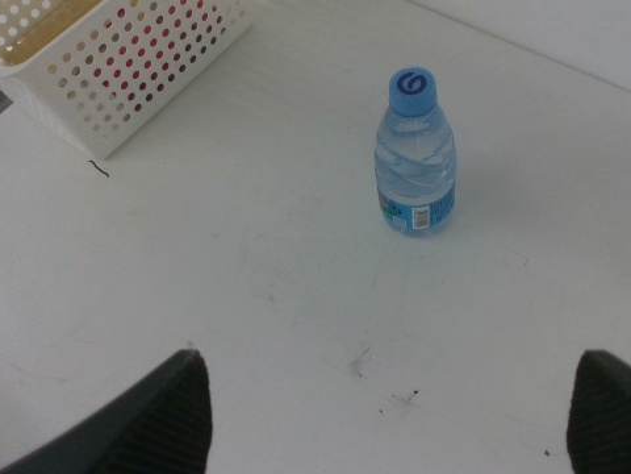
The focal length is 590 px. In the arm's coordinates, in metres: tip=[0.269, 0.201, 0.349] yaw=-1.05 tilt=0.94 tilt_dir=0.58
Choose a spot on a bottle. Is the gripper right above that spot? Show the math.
Bottle: at (414, 146)
Spot straight below the gripper: below the image
Gap right in the image ≈ 0.018 m
Gap up in the image ≈ 0.253 m
Image right, in the arm's axes = (cos(yaw), sin(yaw)) = (cos(-1.05), sin(-1.05)) = (0.498, -0.867)
Image up, in the arm's axes = (-sin(yaw), cos(yaw)) = (0.867, 0.498)
Move = gap right · image right + gap up · image up = 0.018 · (0.498, -0.867) + 0.253 · (0.867, 0.498) = (0.228, 0.110) m
Target = tip + move = (0.269, 0.201) + (0.228, 0.110) = (0.497, 0.311) m
Length of the move = √(0.228² + 0.110²) = 0.253 m
Lined up (within 0.02 m)? 0.253 ≥ 0.02, so no
